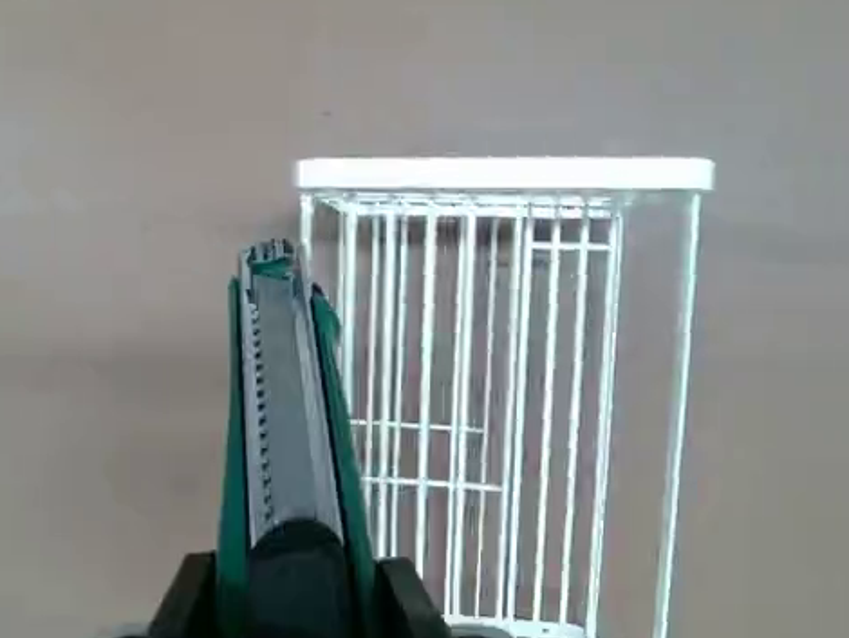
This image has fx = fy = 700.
Operator: left/right distance from the fingertips to the utility knife at pixel (280, 396)
[centimetres] Return JSON. Count right as positive.
Robot: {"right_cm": -0.6}
